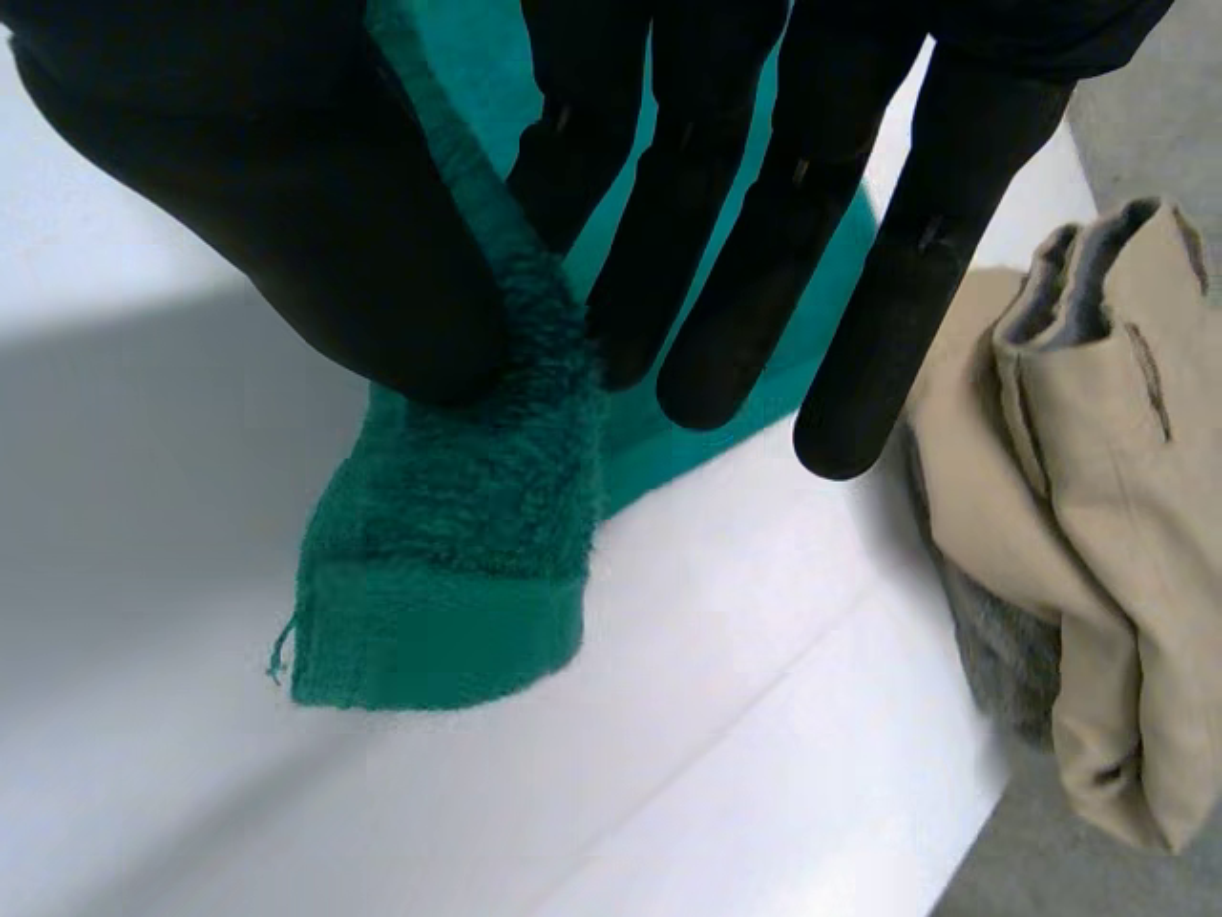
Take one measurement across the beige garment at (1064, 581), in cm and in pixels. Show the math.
True size ≈ 26.6 cm
Endpoints: (1064, 228), (1064, 784)
Size in the image = 784 - 228 = 556 px
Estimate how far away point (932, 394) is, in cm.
29.1
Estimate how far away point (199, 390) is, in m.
0.185
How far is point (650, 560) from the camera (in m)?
0.273
